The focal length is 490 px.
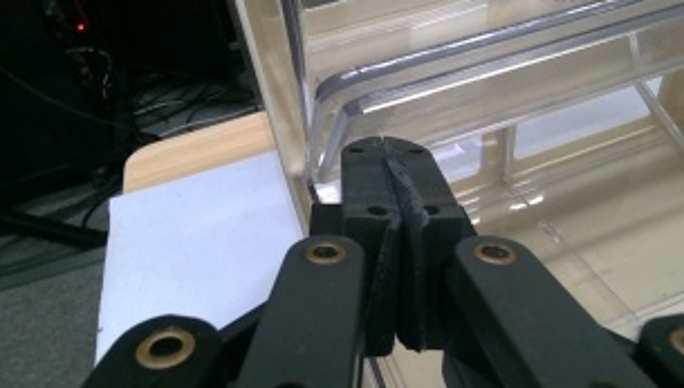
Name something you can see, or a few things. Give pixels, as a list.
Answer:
- clear drawer [593, 209]

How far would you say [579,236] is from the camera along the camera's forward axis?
26.7 centimetres

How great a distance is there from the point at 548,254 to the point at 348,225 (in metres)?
0.206

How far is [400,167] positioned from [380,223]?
0.023 m

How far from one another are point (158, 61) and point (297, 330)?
1.725 m

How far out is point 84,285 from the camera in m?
1.081

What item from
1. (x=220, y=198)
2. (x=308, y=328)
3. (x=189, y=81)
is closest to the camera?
(x=308, y=328)

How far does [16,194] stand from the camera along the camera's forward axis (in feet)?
3.991

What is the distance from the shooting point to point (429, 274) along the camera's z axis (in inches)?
3.40

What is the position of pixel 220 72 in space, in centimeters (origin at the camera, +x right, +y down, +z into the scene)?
(-39.9, -40.1, 160.0)

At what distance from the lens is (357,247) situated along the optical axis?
0.260ft

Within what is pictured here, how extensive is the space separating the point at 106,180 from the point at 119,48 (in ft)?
1.678

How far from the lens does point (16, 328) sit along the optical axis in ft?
3.357

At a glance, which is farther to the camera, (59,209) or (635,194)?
(59,209)

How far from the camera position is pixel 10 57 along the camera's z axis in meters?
1.048

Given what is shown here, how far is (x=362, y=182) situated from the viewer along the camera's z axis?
3.92 inches

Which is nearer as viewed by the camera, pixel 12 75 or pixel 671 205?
pixel 671 205

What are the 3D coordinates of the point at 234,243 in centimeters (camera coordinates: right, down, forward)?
(-6.8, 3.1, 31.0)
